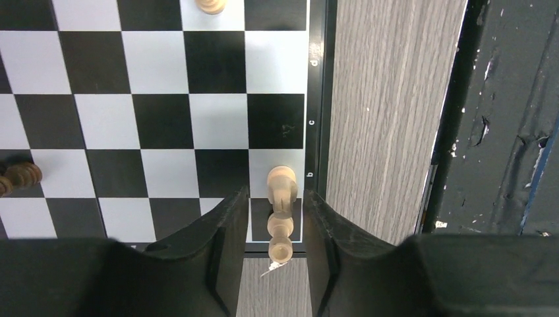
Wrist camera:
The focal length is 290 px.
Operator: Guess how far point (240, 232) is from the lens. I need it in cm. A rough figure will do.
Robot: 12 cm
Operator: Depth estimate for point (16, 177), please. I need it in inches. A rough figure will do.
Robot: 6 in
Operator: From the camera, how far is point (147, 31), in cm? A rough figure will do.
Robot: 15 cm
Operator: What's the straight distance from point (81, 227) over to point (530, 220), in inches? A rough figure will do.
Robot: 12 in
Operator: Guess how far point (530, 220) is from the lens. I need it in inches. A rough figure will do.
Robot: 8 in
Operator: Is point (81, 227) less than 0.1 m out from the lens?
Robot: Nope
